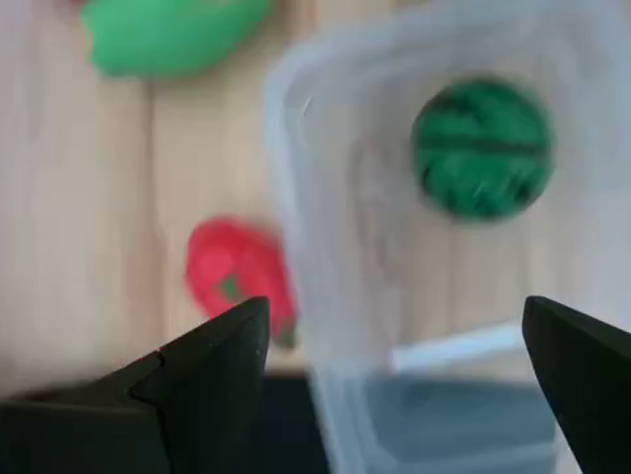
* **Euclidean distance to the red toy fruit at [233, 257] from fingertips:** 11 centimetres.
* **Euclidean distance to the dark green watermelon ball at [481, 129] from fingertips:** 9 centimetres.
